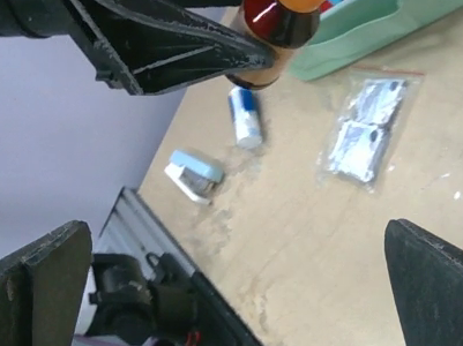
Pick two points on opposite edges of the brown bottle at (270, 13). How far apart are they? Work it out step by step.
Real size: about 4.1 cm
Edge pixels: (243, 1), (313, 34)
Size in pixels = sqrt((313 - 243)^2 + (34 - 1)^2) = 77 px
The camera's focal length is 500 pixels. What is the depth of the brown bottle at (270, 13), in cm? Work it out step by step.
Distance = focal length * real size / size in pixels = 500 * 4.1 / 77 = 26.6 cm
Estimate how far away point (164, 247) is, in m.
0.71
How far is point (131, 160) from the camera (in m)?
0.83
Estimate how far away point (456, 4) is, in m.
0.45
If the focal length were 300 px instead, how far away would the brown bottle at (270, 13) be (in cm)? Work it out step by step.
Distance = focal length * real size / size in pixels = 300 * 4.1 / 77 = 16.0 cm
